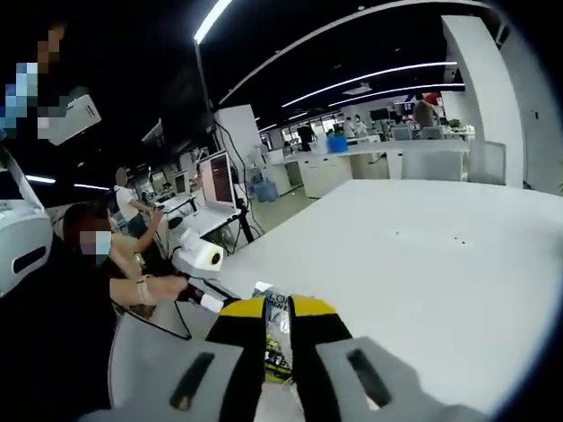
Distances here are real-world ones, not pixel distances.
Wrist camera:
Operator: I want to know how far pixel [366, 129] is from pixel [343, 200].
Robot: 15 feet
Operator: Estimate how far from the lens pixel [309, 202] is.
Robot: 10 feet
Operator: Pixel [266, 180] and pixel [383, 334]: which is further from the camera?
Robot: pixel [266, 180]
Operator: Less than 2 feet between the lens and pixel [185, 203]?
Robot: no
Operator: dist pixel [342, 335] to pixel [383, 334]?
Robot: 1 foot
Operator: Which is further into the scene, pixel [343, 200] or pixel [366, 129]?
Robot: pixel [366, 129]
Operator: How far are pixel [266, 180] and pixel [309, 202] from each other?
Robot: 4 feet
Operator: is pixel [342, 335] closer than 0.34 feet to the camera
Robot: yes
